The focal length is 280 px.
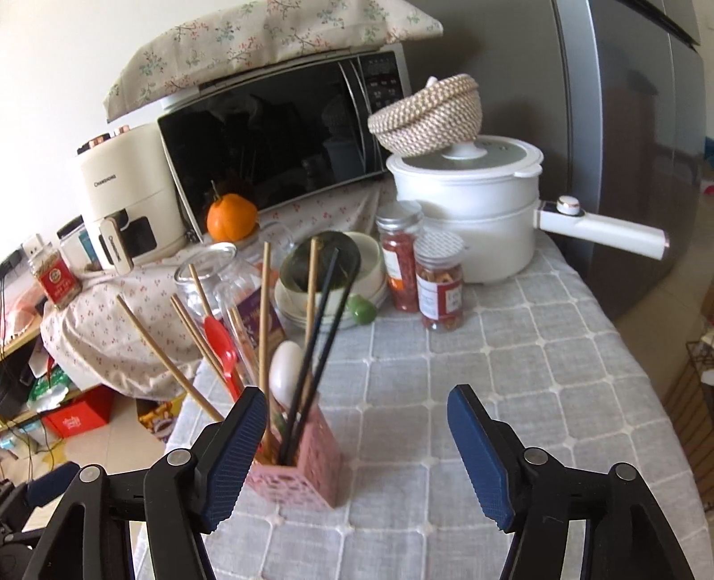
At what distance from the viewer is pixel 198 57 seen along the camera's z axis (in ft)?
1.229

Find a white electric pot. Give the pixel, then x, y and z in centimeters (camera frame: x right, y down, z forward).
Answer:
(473, 214), at (14.9, -11.0, 39.6)

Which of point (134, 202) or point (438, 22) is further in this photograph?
point (134, 202)

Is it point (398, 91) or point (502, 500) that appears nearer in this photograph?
point (502, 500)

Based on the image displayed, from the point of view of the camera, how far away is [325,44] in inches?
17.09

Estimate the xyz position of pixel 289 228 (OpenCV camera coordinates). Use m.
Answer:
(-0.141, -0.148, 0.655)

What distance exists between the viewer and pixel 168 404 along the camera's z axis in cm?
65.4

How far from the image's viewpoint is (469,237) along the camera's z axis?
1.369 feet

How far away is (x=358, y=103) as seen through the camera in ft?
1.733

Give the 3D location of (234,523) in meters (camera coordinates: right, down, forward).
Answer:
(-0.126, 0.227, 0.261)

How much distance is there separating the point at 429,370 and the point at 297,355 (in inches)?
7.15

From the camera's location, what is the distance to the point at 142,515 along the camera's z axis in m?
0.059

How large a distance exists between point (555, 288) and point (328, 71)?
0.528m

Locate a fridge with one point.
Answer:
(625,156)

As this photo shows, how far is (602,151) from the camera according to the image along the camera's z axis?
0.380 metres

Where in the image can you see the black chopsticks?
[310, 339]

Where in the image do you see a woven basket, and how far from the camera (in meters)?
[429,114], 0.376 meters

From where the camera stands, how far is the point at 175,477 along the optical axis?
0.212ft

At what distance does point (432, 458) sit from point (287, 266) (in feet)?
1.053

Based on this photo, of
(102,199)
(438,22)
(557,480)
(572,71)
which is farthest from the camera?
(102,199)

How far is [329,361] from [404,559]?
26.5cm

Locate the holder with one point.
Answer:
[304,469]
